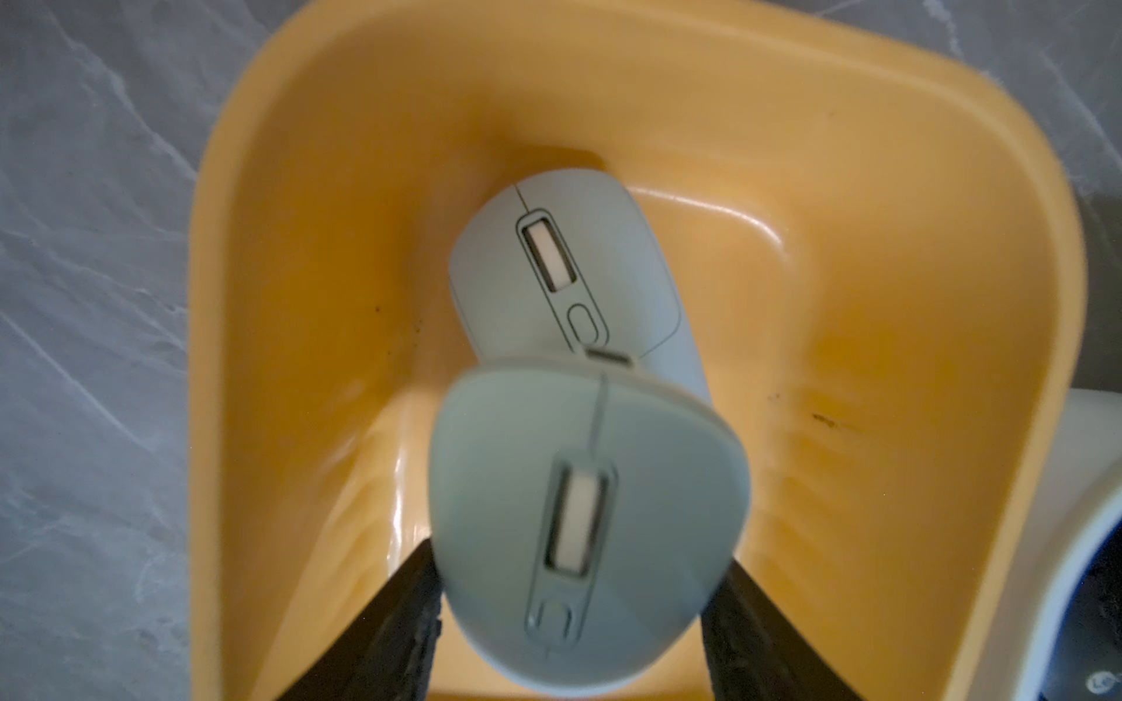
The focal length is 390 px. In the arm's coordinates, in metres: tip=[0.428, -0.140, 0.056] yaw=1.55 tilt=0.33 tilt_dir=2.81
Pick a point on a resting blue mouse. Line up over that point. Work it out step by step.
Resting blue mouse: pixel (563, 267)
Going straight down, the gripper lands at: (551, 471)
Gap right in the picture: about 0.002 m
Gap up in the picture: about 0.066 m
Picture right, in the arm's axes = (cos(yaw), sin(yaw)) = (cos(1.55), sin(1.55)) = (0.021, 1.000)
Picture up, in the arm's axes = (-sin(yaw), cos(yaw)) = (-1.000, 0.021)
Move = gap right * picture right + gap up * picture up = 0.002 * (0.021, 1.000) + 0.066 * (-1.000, 0.021) = (-0.066, 0.003) m
New position = tip + move = (0.428, -0.140) + (-0.066, 0.003) = (0.362, -0.137) m
Distance to move = sqrt((-0.066)^2 + 0.003^2) = 0.066 m
Lined up before moving (within 0.02 m)? 0.066 >= 0.02, so no
